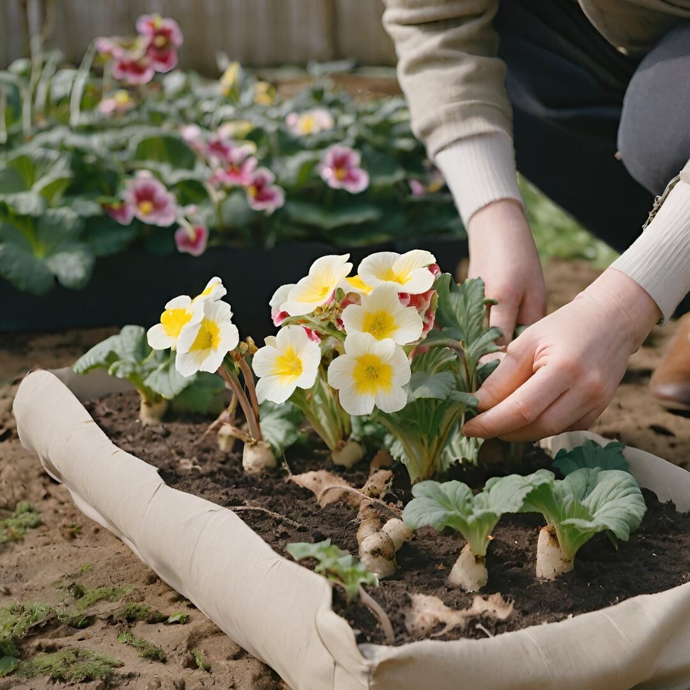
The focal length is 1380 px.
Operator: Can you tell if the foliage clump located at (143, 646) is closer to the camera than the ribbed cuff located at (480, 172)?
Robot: yes
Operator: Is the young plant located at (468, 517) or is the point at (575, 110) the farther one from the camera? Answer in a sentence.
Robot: Of the young plant located at (468, 517) and the point at (575, 110), the more remote from the camera is the point at (575, 110).
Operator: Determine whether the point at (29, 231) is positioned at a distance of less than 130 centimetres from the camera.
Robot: no
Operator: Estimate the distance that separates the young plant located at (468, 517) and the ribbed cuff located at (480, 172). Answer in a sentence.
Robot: The segment joining the young plant located at (468, 517) and the ribbed cuff located at (480, 172) has a length of 0.431 metres.
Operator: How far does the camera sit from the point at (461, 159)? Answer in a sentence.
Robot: The camera is separated from the point at (461, 159) by 1.342 metres.
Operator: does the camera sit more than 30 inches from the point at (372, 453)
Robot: yes
